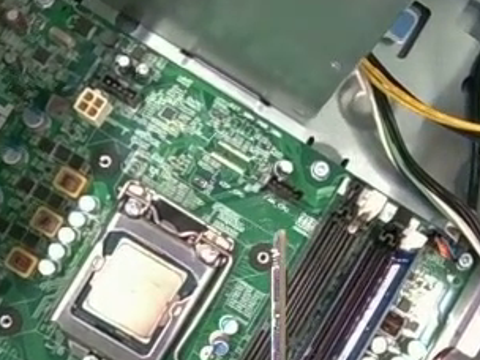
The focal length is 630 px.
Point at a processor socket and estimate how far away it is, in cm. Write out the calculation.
Location: (158, 264)
Endpoints: (99, 356), (186, 212)
Apparent size = sqrt((186 - 99)^2 + (356 - 212)^2) = 168 px
Physical size ≈ 6.6 cm
Depth = focal length * physical size / apparent size = 630 * 6.6 / 168 = 24.8 cm
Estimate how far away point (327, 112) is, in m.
0.27
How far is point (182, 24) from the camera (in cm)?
23.5
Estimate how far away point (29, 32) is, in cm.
25.2
